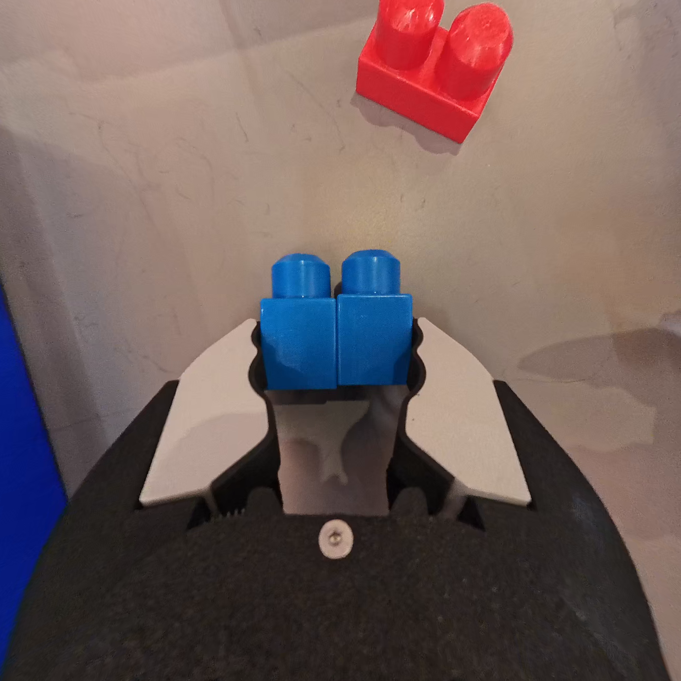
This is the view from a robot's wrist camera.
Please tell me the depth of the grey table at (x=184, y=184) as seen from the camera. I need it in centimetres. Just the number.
15.0
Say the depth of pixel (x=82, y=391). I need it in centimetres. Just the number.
14.7
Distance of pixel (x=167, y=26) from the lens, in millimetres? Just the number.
150
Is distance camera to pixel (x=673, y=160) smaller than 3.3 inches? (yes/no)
no
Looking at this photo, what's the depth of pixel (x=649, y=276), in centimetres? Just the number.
15.5
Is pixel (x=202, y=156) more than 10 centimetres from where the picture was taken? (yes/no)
yes
